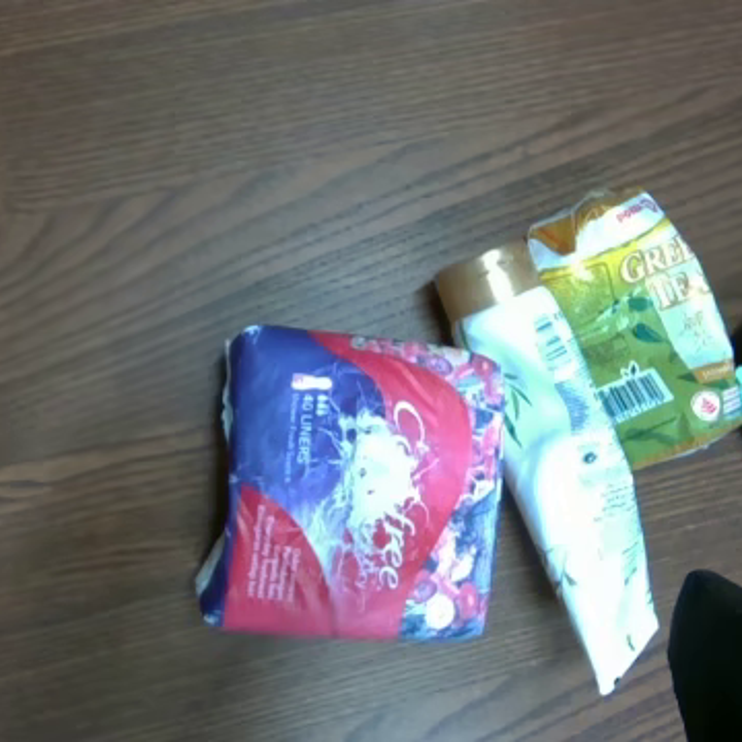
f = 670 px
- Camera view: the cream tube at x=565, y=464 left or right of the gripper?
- Right.
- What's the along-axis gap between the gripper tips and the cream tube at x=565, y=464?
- 7.5 inches.
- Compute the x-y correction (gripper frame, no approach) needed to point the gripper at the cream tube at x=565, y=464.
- Right: 4.7 inches; down: 4.1 inches.
